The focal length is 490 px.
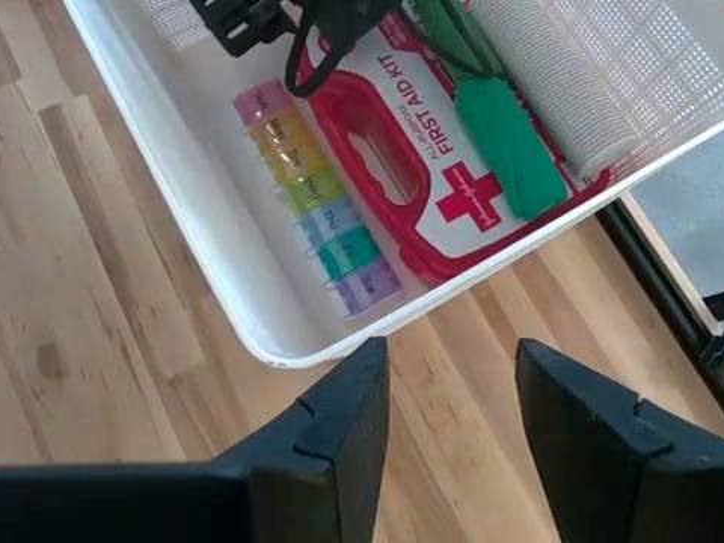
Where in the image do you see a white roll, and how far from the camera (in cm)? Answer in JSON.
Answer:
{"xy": [563, 76], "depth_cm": 33.9}

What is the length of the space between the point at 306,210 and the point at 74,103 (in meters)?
0.251

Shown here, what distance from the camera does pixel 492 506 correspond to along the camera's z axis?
380mm

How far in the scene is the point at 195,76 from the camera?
1.558 ft

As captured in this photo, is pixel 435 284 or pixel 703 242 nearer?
pixel 435 284

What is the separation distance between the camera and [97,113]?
1.587 ft

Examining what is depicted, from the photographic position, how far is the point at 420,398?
1.316 feet

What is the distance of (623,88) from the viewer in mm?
328

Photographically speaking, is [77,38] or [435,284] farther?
[77,38]

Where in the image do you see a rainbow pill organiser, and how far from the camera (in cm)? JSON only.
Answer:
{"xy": [317, 204], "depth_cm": 43.1}

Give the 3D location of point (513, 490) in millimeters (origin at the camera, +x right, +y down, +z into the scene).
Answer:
(122, 176, 381)

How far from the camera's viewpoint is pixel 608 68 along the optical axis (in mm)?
332

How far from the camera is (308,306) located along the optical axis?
419 millimetres

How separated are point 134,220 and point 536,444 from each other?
439 mm

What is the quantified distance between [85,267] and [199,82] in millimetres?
195

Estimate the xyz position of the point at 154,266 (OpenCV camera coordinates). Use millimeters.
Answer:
(-176, -5, 443)

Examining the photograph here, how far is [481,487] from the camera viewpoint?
0.383 metres

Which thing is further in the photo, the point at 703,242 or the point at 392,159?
the point at 703,242

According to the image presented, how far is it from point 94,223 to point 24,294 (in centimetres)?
7.9

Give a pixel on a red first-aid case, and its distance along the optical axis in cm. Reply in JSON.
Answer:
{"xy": [404, 144], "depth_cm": 37.5}

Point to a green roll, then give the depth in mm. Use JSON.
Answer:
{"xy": [503, 138], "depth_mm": 349}
